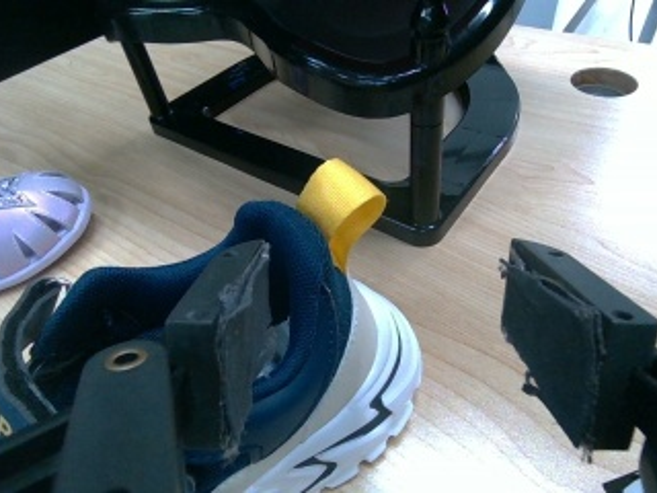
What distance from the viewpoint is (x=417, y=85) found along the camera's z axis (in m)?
0.19

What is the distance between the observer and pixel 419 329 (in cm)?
22.0

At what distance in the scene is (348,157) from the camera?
32.4cm

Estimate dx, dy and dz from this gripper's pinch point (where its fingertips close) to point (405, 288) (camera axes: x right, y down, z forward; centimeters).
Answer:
(2.8, 1.6, 12.6)

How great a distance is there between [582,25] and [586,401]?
2195 millimetres

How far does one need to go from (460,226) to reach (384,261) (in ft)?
0.17

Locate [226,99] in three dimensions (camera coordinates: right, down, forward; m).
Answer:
(-0.088, -0.128, 0.392)

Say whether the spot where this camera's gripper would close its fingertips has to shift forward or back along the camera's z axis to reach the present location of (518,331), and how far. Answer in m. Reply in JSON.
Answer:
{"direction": "back", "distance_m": 0.018}

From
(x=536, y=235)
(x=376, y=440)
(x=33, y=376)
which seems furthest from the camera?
(x=536, y=235)

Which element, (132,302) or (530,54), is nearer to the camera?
(132,302)

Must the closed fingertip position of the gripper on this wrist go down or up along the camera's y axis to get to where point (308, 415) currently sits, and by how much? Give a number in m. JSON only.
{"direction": "down", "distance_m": 0.045}

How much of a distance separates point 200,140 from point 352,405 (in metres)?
0.25

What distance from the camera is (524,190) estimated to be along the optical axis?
0.28 meters

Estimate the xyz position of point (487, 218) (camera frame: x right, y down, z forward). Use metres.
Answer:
(0.096, -0.017, 0.264)

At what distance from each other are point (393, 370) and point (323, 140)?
215mm

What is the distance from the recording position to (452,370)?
203 millimetres

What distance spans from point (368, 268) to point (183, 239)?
0.398ft

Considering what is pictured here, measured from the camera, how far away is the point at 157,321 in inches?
6.23

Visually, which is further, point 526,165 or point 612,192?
point 526,165

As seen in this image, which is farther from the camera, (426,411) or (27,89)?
(27,89)

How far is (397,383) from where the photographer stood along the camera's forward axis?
175 mm

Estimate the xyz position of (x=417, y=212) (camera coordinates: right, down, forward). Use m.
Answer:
(0.050, -0.019, 0.246)

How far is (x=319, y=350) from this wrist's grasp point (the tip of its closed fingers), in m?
0.03

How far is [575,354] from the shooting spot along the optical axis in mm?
73

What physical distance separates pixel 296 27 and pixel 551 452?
22.0 cm

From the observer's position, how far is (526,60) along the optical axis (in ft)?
1.28

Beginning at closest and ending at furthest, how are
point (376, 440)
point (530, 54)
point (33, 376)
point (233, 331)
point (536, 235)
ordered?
point (233, 331)
point (33, 376)
point (376, 440)
point (536, 235)
point (530, 54)
